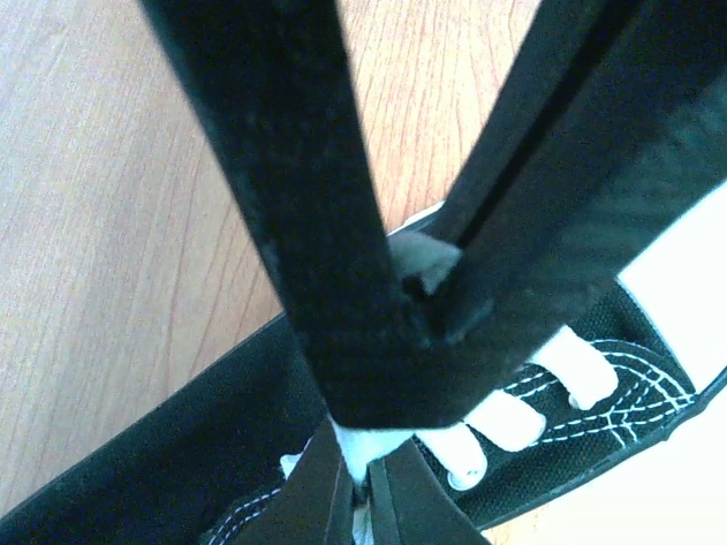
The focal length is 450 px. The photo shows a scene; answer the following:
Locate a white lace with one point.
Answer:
[362, 447]

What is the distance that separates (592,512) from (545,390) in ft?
0.197

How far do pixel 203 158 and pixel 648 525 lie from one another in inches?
8.03

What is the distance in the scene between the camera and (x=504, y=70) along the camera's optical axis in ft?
0.613

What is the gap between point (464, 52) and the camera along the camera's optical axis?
0.636 feet

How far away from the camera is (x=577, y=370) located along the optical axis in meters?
0.096

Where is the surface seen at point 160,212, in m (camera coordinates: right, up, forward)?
(-0.085, 0.025, 0.187)

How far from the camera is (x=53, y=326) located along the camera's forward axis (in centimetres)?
17.5

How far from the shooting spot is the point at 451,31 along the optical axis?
19.9cm

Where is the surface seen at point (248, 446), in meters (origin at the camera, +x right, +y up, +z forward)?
(-0.032, -0.048, 0.122)

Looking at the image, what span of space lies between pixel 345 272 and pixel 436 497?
4.0 centimetres

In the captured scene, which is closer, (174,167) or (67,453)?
(67,453)

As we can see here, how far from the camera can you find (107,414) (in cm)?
16.0

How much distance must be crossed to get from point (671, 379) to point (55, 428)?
0.194 m

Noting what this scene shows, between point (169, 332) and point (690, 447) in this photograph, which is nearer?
point (690, 447)

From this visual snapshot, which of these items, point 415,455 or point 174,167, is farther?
point 174,167

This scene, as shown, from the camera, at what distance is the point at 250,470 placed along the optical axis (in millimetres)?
120

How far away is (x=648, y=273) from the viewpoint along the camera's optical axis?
10.7 centimetres
